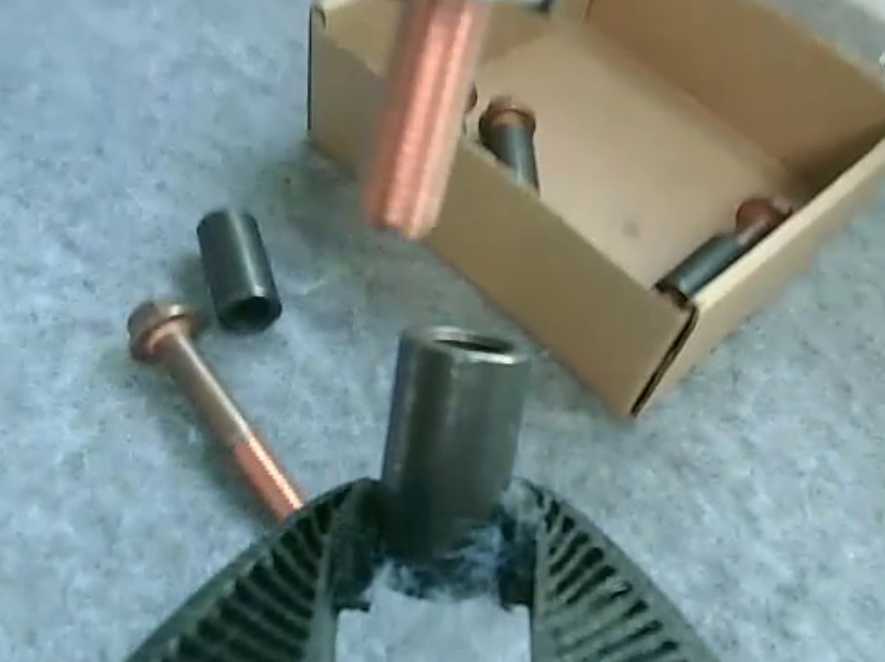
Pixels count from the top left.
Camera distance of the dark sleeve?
10 cm
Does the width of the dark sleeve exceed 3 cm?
No
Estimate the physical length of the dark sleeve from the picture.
3 cm
